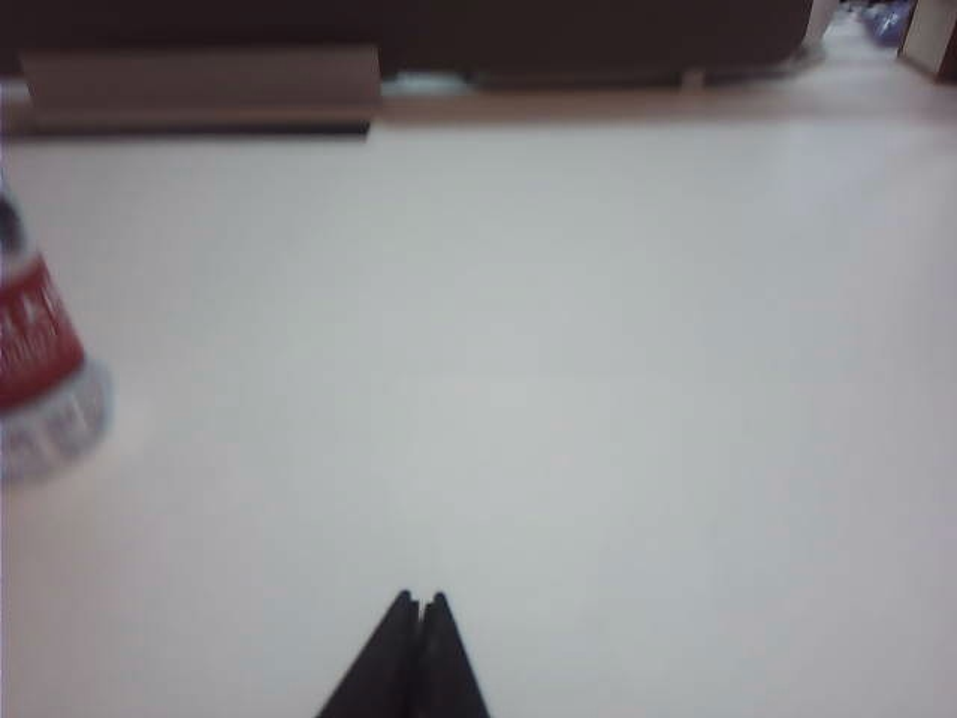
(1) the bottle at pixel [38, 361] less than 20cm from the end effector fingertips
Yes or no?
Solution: No
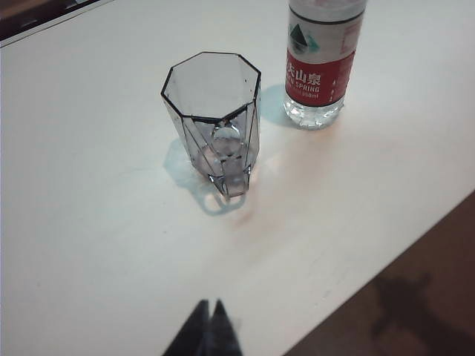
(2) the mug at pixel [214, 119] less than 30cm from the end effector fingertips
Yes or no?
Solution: Yes
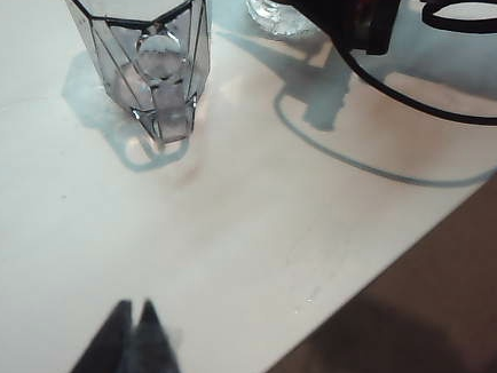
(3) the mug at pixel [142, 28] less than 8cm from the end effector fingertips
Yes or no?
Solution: No
